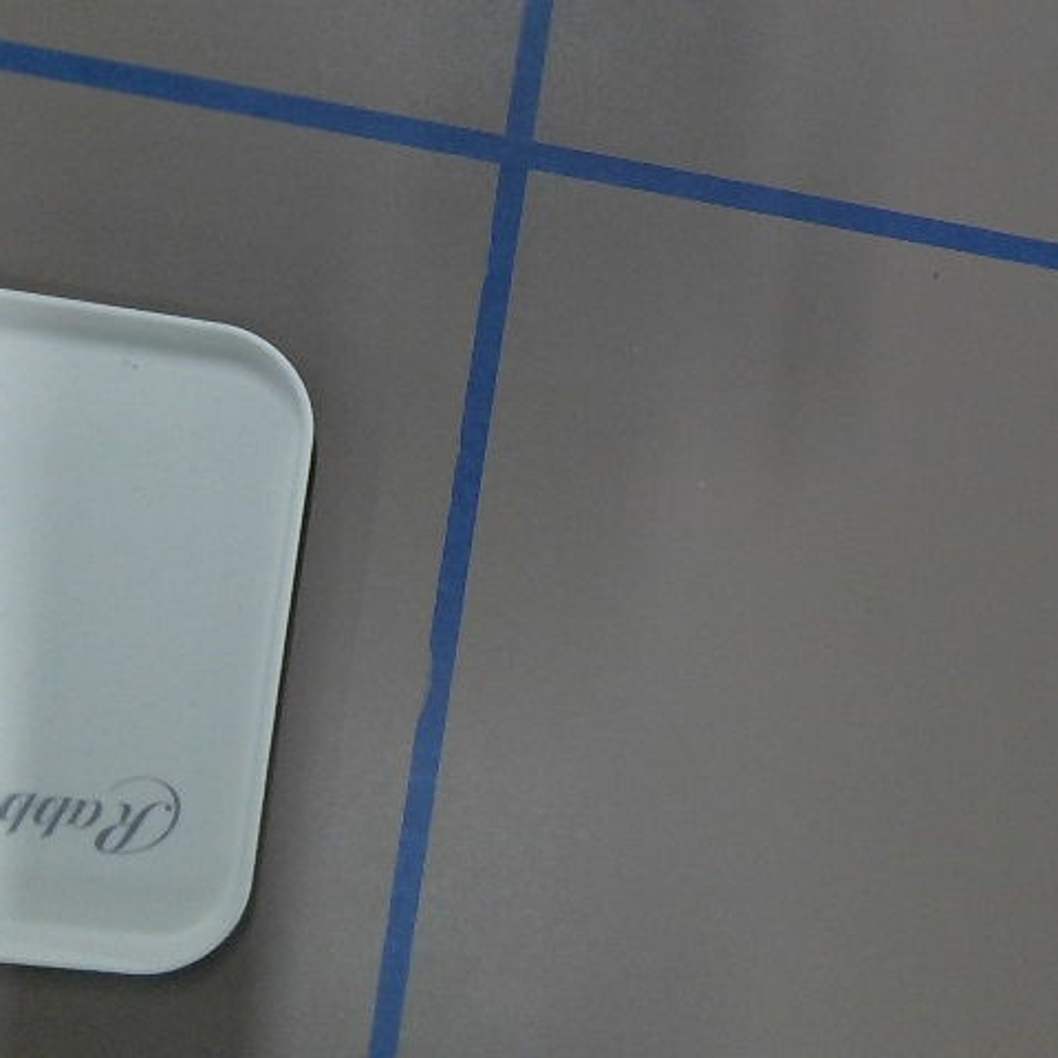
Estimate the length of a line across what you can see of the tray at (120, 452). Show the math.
Actual span ≈ 23.0 cm
Opposite edges: (116, 309), (116, 970)
Span in the image = 970 - 309 = 661 px
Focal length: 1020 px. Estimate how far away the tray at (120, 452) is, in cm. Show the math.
Distance = focal length × actual span / span in the image = 1020 × 23.0 / 661 = 35.5 cm
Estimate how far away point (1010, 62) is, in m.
0.391
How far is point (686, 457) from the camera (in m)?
0.380
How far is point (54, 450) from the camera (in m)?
0.349
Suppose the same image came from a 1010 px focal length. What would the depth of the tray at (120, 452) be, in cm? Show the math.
Distance = focal length × actual span / span in the image = 1010 × 23.0 / 661 = 35.1 cm
